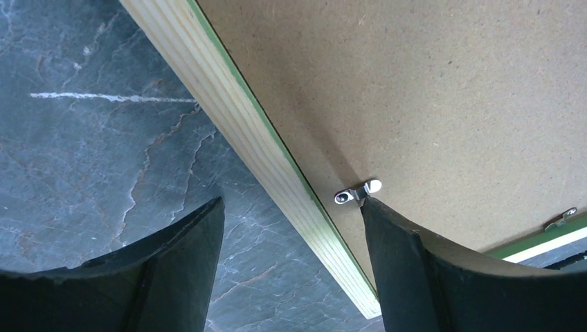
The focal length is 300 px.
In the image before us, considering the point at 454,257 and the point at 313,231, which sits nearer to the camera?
the point at 454,257

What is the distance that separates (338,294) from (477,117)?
0.542 feet

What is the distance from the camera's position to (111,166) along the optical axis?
5.06 inches

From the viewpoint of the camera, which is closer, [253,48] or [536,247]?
[253,48]

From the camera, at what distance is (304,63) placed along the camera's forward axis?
0.115m

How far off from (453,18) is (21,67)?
0.154 metres

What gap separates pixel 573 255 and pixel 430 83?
258 millimetres

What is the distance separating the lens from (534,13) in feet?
0.387

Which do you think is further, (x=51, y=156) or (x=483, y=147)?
(x=483, y=147)

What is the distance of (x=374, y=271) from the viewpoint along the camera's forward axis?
128mm

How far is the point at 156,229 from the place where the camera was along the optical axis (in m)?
0.157

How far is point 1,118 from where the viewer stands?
109 mm

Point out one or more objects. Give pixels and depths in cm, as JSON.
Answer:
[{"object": "little metal clip", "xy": [357, 191], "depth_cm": 16.3}]

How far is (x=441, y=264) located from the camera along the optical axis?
0.071 meters

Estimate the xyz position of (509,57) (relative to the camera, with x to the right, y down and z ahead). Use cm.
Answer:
(9.1, -4.7, 12.8)

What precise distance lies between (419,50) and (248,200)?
0.344 feet

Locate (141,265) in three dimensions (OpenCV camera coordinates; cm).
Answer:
(-3.7, 2.3, 7.1)

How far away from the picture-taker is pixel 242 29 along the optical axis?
4.06 inches
